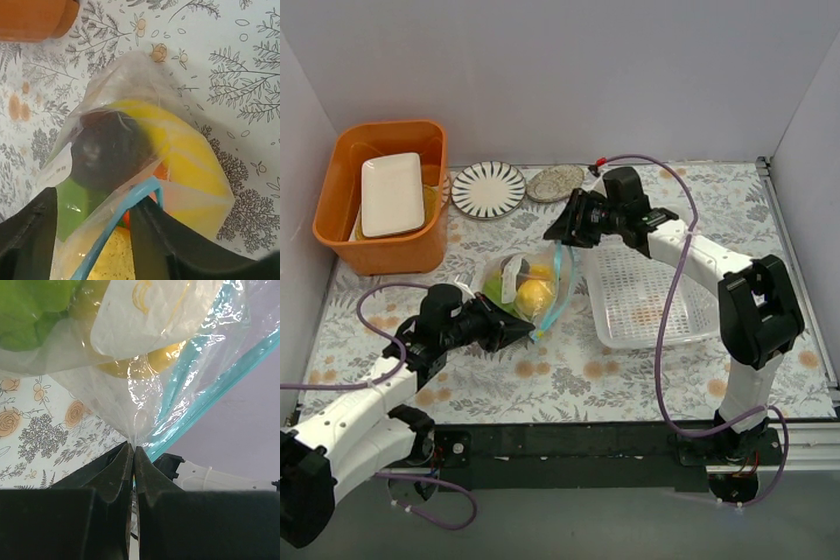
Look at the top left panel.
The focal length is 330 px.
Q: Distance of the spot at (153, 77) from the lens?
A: Approximately 30.8 centimetres.
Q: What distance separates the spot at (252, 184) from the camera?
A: That's 26.9 centimetres.
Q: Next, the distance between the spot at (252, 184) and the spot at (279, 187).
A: I get 2.0 centimetres.
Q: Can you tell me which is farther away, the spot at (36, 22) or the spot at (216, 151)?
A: The spot at (36, 22) is the farther one.
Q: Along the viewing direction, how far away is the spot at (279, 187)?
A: 25.5 centimetres or so.
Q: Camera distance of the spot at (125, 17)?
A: Close to 34.9 centimetres.
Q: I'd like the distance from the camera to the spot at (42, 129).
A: 48.9 centimetres, roughly.
